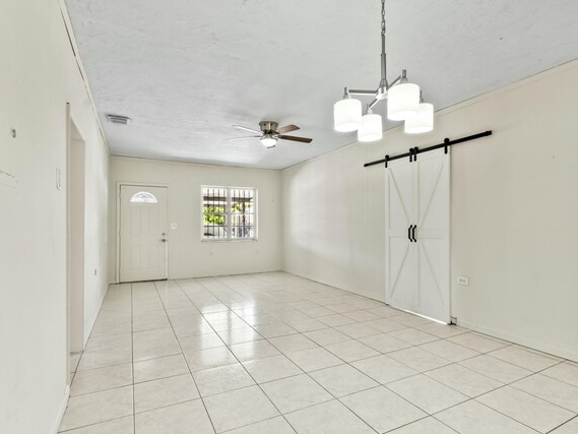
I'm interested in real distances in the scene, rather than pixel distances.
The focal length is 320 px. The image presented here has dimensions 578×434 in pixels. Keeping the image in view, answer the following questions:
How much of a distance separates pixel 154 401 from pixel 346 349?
1878 millimetres

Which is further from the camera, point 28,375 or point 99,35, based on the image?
point 99,35

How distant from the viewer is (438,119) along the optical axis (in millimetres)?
4323

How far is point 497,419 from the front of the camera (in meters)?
2.15

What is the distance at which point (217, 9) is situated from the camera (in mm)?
2224

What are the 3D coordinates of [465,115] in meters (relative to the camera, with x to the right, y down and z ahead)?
(2.20, -1.27, 3.98)

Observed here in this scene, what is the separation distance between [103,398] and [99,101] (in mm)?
3270

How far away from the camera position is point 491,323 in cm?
368

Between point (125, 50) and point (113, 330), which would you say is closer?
point (125, 50)

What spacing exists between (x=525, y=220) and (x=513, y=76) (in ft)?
4.92

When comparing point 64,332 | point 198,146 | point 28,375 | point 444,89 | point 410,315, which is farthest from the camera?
point 198,146

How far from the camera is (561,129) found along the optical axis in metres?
3.14

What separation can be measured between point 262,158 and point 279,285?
2.80 metres

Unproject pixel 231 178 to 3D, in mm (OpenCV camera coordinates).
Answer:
(-1482, -983, 8029)

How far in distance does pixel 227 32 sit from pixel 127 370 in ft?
9.90

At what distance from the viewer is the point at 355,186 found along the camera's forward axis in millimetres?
5910

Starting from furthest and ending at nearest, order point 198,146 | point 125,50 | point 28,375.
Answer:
point 198,146 → point 125,50 → point 28,375

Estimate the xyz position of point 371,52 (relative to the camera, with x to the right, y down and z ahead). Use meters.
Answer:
(0.72, -1.44, 2.79)

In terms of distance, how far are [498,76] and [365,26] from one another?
184 centimetres

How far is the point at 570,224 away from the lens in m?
3.06

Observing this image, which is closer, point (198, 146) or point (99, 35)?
point (99, 35)

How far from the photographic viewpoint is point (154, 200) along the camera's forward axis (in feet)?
23.6

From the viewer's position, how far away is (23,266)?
144cm
